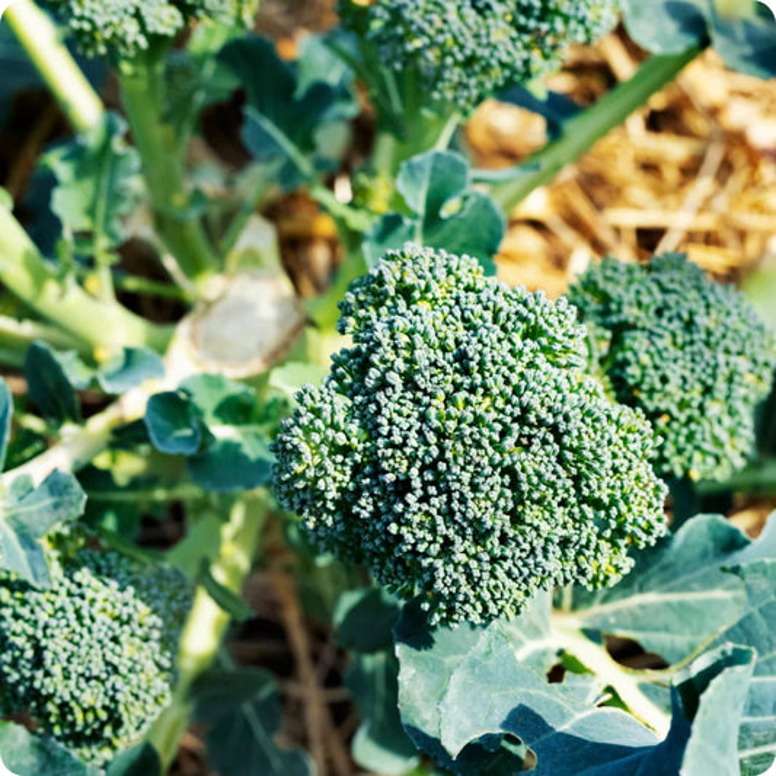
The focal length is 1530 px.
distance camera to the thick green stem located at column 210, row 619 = 49.4 cm
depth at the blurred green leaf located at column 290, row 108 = 52.5 cm
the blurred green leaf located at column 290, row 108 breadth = 5.2 cm
